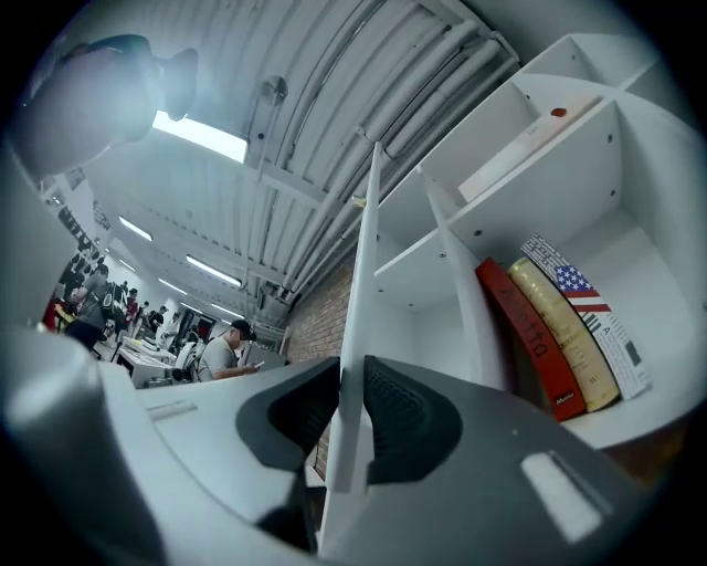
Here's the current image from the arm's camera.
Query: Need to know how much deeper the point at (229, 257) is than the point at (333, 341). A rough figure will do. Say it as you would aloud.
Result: one hundred forty-one centimetres
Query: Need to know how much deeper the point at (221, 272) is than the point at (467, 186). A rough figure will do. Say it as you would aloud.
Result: two hundred thirty-three centimetres
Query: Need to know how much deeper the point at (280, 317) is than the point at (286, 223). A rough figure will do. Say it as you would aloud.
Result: two hundred eighteen centimetres
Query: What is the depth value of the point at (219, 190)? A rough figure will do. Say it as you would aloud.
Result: one hundred sixty-three centimetres
